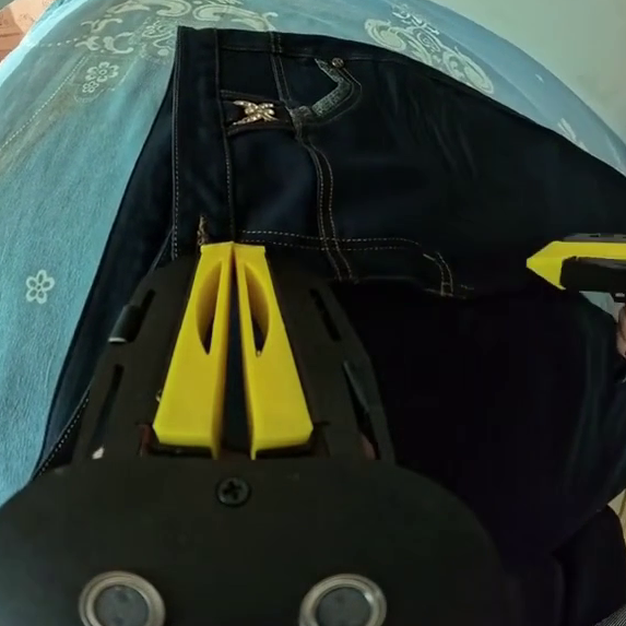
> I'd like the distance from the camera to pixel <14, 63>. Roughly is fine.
23 centimeters
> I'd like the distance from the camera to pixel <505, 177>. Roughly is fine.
44 centimeters
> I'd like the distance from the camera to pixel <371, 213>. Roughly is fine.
32 centimeters
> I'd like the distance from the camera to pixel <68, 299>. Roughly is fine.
22 centimeters
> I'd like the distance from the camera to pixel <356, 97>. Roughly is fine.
37 centimeters
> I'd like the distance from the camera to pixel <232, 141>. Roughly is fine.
28 centimeters
